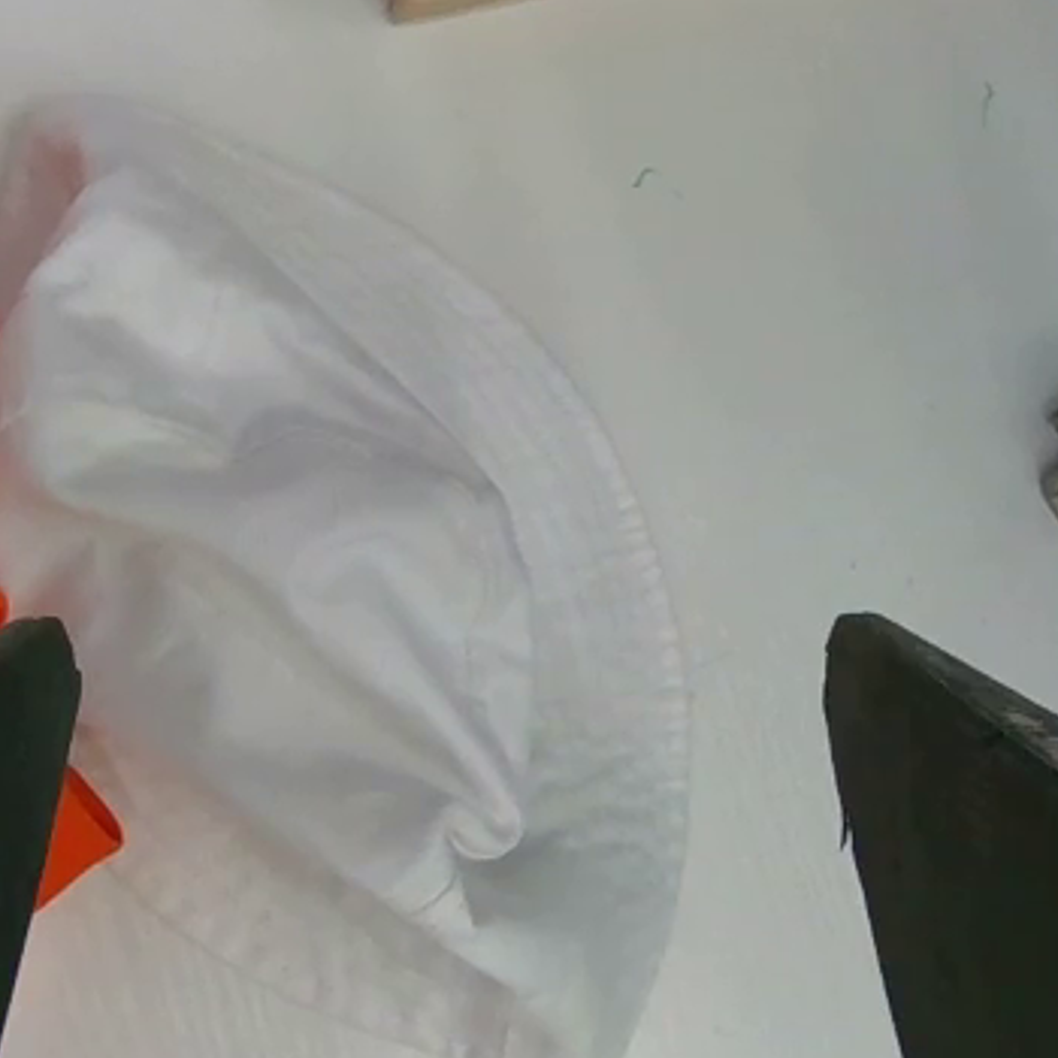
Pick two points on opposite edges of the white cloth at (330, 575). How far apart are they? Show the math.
Actual size ~ 19.3 cm
Edge pixels: (170, 921), (467, 283)
Size in pixels = sqrt((467 - 170)**2 + (921 - 283)**2) = 704 px
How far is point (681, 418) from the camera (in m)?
0.399
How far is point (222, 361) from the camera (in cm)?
30.0
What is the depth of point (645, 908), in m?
0.357
